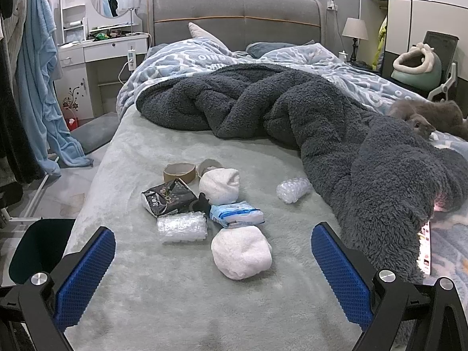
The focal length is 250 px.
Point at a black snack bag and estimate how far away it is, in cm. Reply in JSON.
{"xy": [167, 198], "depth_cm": 35.3}
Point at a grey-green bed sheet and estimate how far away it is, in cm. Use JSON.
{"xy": [173, 305], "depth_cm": 21.6}
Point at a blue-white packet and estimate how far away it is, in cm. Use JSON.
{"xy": [237, 214], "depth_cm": 27.9}
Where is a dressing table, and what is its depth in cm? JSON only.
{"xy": [102, 51], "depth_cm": 151.2}
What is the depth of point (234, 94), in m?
0.60
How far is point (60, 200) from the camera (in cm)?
100.8
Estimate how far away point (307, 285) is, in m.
0.23
